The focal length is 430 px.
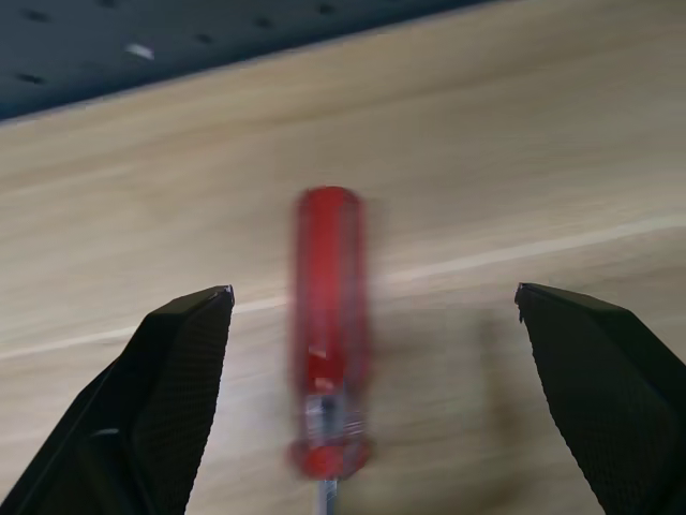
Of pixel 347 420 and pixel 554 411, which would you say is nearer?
pixel 554 411

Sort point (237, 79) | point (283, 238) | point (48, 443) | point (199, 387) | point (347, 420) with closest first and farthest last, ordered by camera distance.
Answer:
point (48, 443) → point (199, 387) → point (347, 420) → point (283, 238) → point (237, 79)

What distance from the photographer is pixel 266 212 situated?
0.162 m

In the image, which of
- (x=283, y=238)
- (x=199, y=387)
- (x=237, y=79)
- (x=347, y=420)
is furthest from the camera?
(x=237, y=79)

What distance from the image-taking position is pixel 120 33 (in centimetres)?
16.8

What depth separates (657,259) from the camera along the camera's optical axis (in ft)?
0.448

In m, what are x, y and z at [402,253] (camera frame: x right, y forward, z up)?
(0.021, 0.150, 0.002)

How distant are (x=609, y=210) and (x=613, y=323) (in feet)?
0.287

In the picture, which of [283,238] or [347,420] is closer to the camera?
[347,420]

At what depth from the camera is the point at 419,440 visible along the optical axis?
0.431 ft

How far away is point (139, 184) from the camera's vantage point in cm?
17.7

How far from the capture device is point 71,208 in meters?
0.179

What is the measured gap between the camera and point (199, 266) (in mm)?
160

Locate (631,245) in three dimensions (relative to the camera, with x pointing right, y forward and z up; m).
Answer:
(0.096, 0.139, 0.005)

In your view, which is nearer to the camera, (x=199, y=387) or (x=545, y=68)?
(x=199, y=387)

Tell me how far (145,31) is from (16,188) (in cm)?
9.2

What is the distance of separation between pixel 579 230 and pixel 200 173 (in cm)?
14.4

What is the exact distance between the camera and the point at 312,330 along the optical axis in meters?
0.130

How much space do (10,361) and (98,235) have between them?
0.059m

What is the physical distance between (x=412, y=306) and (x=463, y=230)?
3.3cm

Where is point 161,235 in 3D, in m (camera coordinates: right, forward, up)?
(-0.072, 0.168, 0.010)

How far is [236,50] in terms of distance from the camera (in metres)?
0.182
